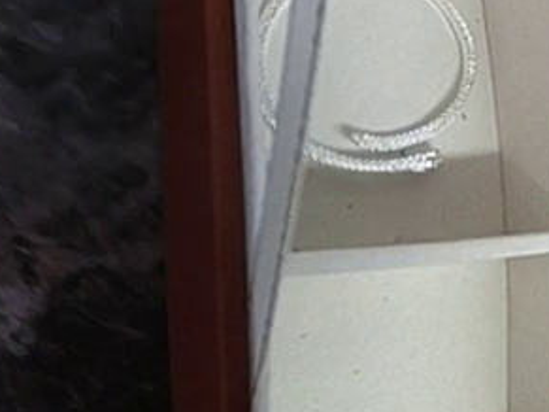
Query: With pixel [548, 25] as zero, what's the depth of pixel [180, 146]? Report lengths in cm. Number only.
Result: -2.4
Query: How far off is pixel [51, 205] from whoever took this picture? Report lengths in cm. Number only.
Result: 13.6
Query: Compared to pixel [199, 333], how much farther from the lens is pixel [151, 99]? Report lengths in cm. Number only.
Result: 4.7
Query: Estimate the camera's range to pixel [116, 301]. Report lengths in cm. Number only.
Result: 13.9
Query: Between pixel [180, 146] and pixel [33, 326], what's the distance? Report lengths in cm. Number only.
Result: 5.5
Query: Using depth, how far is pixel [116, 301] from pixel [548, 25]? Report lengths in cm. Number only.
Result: 11.6
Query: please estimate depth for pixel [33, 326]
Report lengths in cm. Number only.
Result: 13.3
